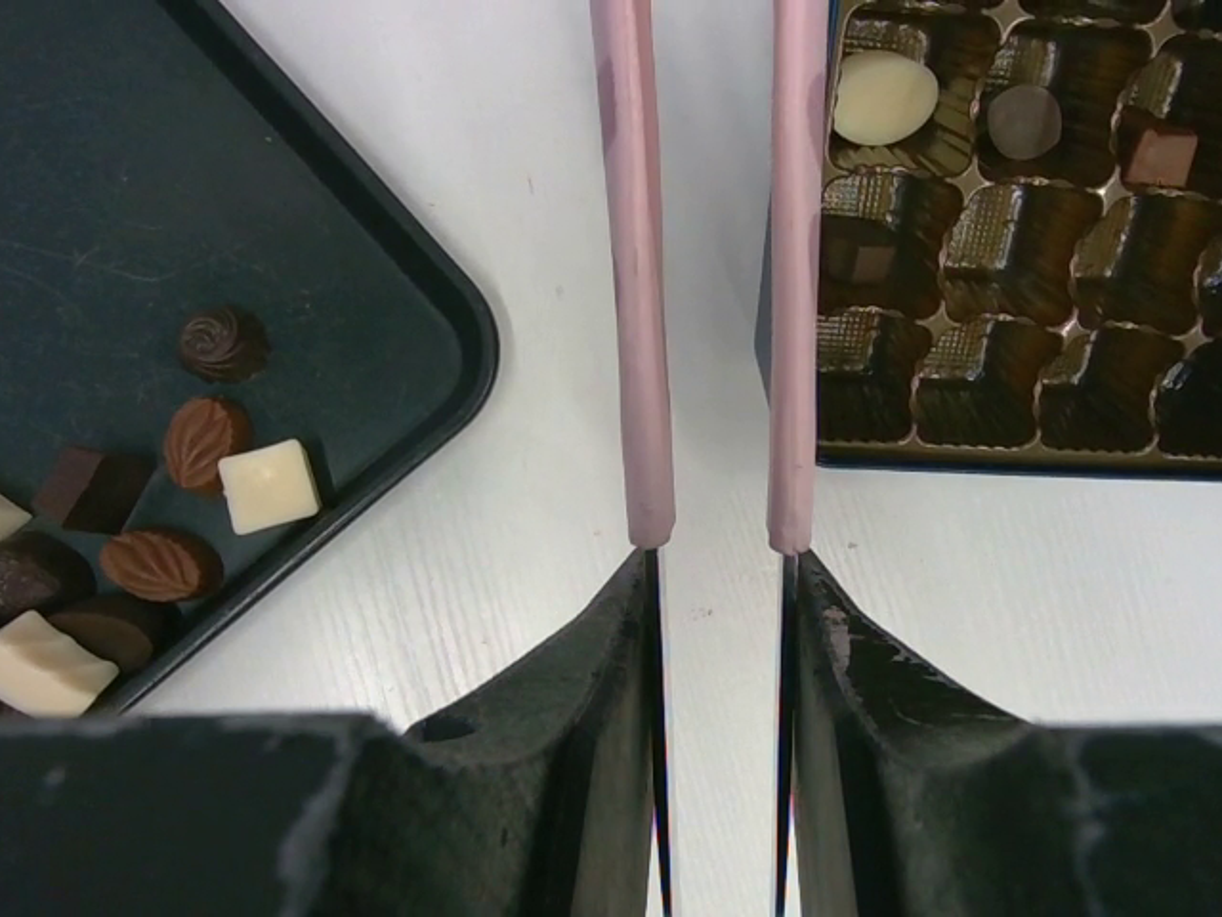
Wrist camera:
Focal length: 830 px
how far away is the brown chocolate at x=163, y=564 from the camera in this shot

Around 10.8 inches.

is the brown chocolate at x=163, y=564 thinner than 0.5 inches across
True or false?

false

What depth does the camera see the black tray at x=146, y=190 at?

Somewhere near 11.8 inches.

